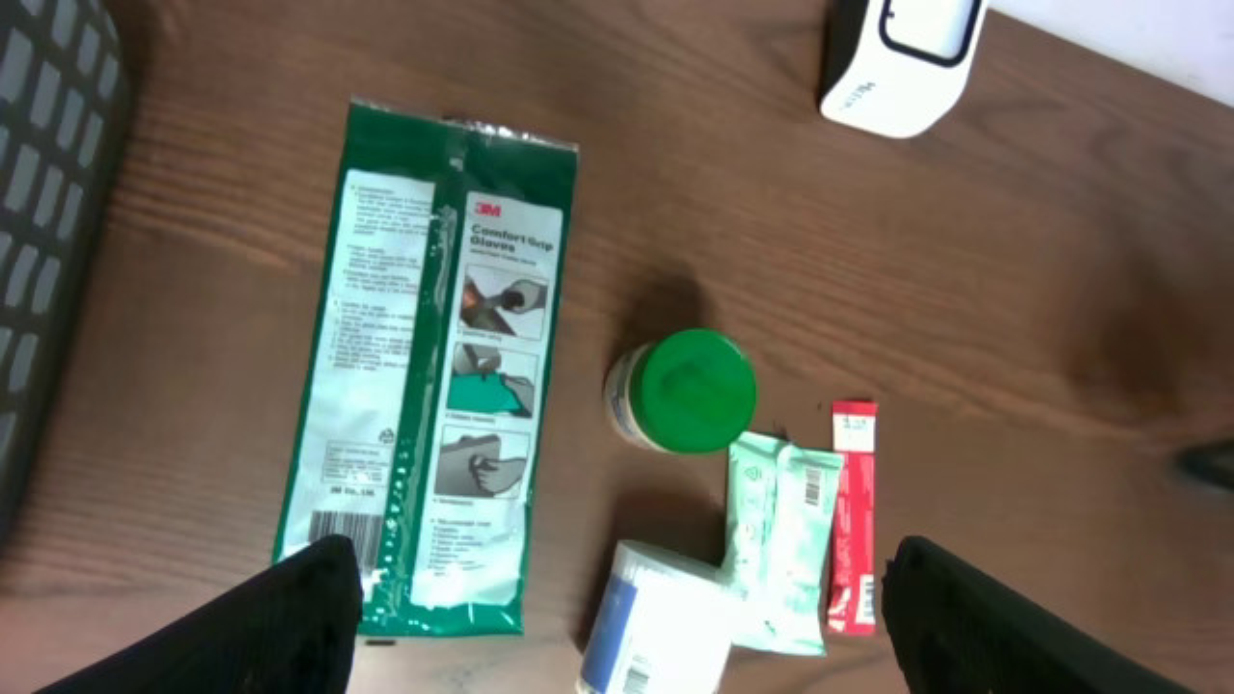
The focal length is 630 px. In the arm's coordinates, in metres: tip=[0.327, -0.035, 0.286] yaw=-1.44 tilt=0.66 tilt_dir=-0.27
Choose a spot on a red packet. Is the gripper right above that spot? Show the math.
Red packet: pixel (851, 613)
Where the gripper would land: (478, 474)
Error right in the image ≈ 0.249 m
Error up in the image ≈ -0.094 m
Image right, in the arm's axes = (cos(yaw), sin(yaw)) = (cos(-1.44), sin(-1.44)) = (0.130, -0.991)
Image up, in the arm's axes = (-sin(yaw), cos(yaw)) = (0.991, 0.130)
Move = error right × image right + error up × image up = 0.249 × (0.130, -0.991) + (-0.094) × (0.991, 0.130) = (-0.061, -0.259) m
New position = tip + move = (0.327, -0.035) + (-0.061, -0.259) = (0.266, -0.294) m
Length of the move = √((-0.061)² + (-0.259)²) = 0.266 m
Lined up (within 0.02 m)? 0.266 ≥ 0.02, so no
